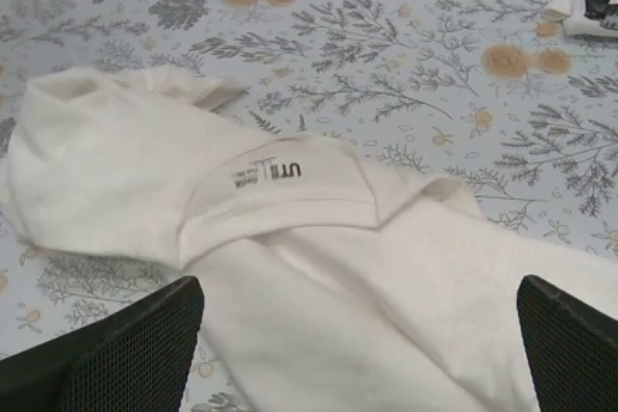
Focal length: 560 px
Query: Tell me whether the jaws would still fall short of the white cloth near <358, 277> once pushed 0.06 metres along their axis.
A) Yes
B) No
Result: A)
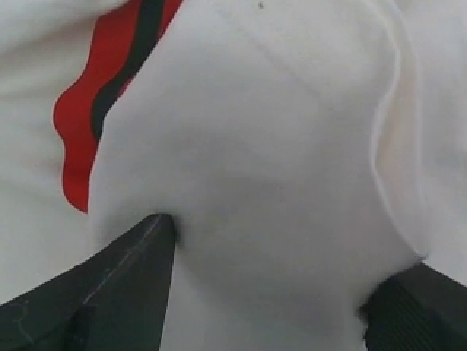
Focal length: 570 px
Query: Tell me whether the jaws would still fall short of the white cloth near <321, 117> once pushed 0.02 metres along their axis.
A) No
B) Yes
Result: A)
